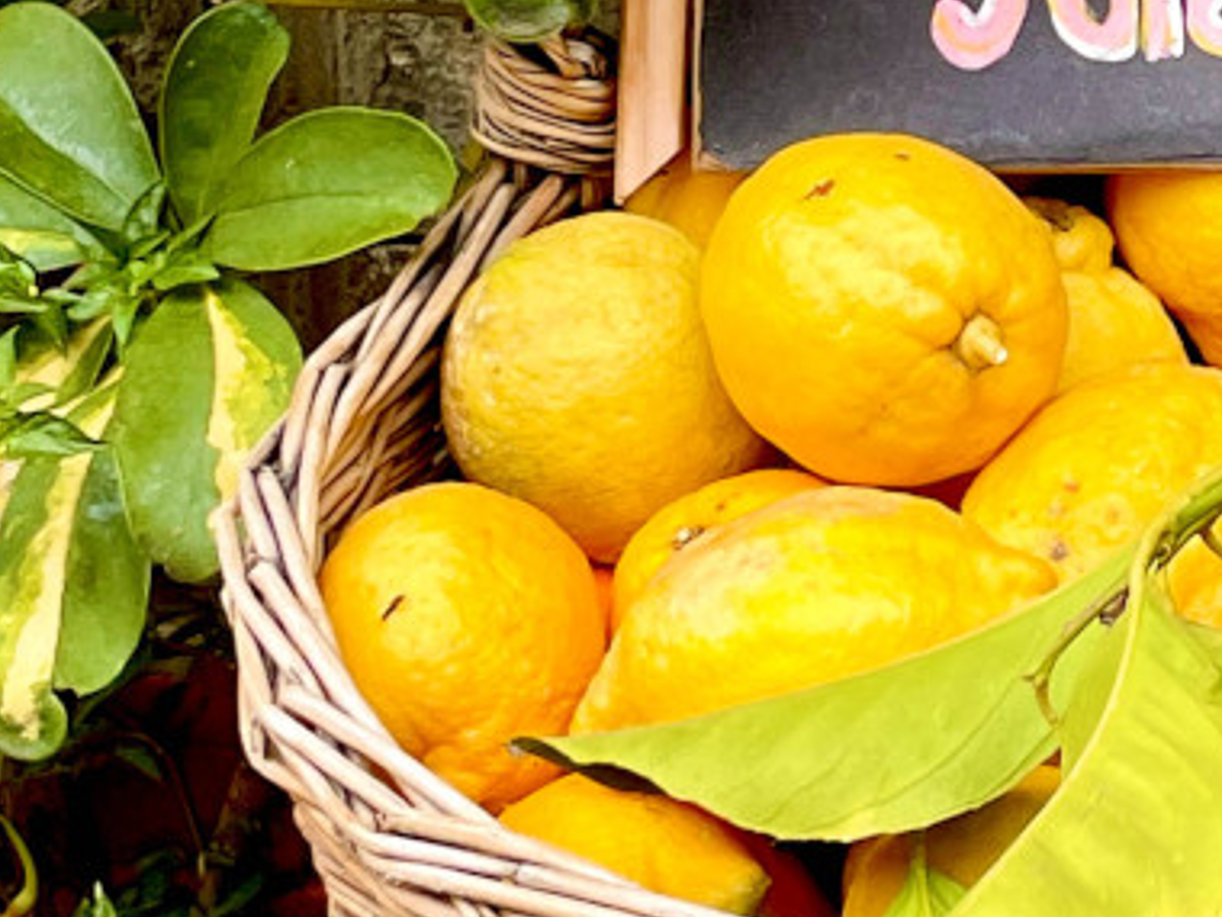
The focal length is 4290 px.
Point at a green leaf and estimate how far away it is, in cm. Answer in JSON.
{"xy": [866, 731], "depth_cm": 98.4}
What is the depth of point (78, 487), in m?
1.230
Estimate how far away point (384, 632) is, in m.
1.124
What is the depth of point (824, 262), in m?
1.135
